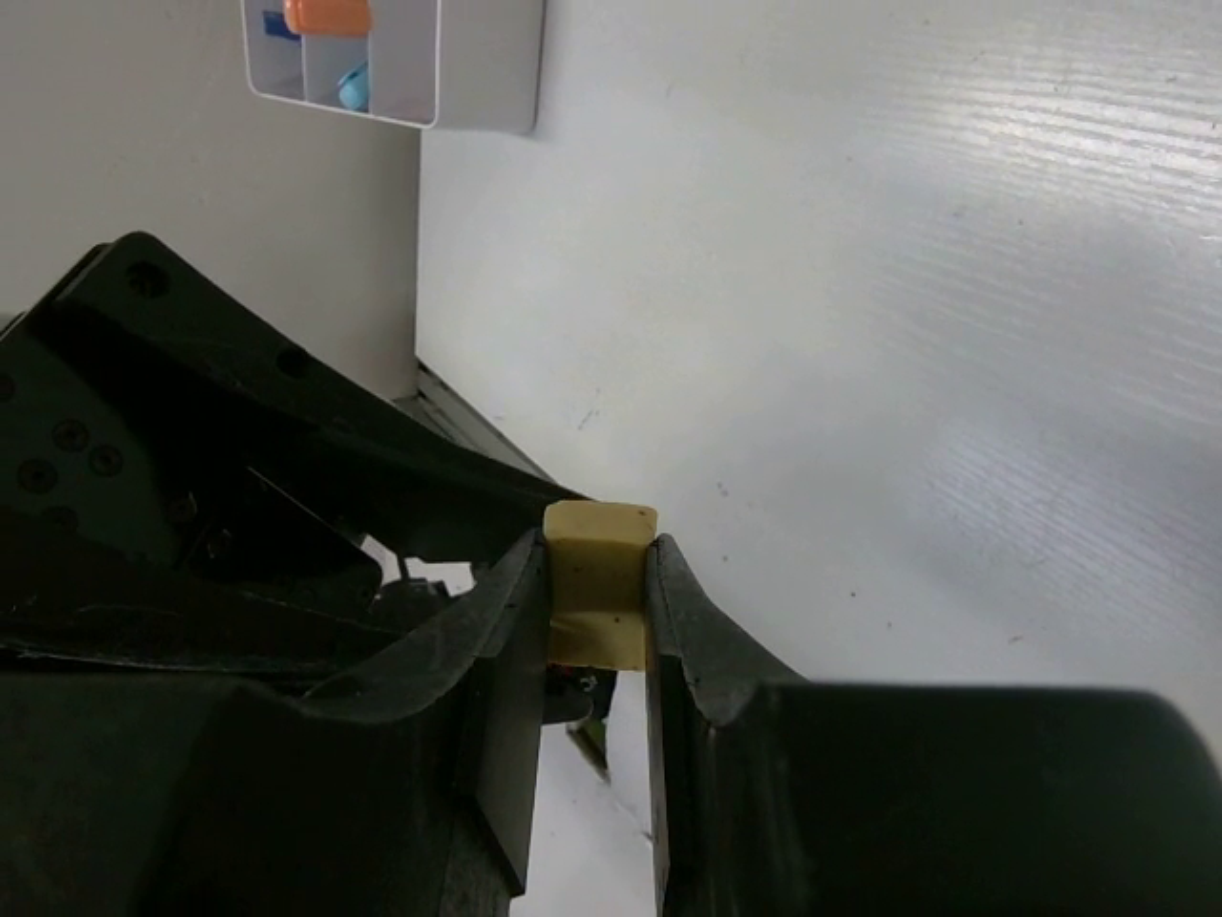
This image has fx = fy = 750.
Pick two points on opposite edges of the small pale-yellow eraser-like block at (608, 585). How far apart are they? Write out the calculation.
Actual span ≈ 1.4 cm
Endpoints: (552, 581), (642, 589)
Apparent span = √((642 − 552)² + (589 − 581)²) = 90 px
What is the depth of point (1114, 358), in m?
0.252
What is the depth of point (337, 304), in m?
0.691
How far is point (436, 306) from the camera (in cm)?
64.7
